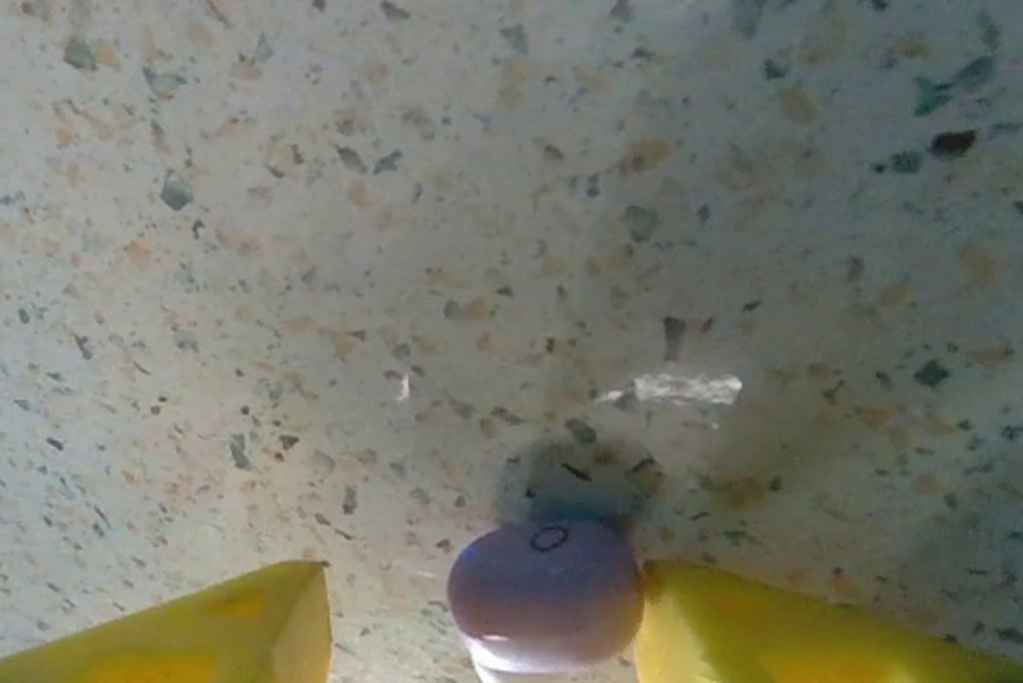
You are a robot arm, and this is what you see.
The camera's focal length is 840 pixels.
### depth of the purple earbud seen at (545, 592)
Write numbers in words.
Three inches

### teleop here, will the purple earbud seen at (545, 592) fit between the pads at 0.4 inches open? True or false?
False

